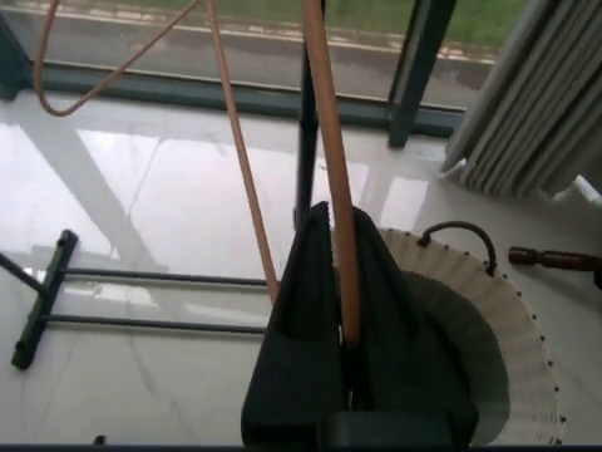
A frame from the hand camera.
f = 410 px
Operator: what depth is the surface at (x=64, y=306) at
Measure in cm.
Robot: About 113.7 centimeters.
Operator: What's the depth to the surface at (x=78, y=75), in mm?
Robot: About 1503 millimeters.
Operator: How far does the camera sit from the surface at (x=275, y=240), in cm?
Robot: About 125.4 centimeters.
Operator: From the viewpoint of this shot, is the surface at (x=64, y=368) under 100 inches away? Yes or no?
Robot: Yes.
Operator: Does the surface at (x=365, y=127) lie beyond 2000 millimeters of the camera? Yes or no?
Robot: No.
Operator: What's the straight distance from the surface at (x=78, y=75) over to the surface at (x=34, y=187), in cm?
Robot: About 47.4 centimeters.
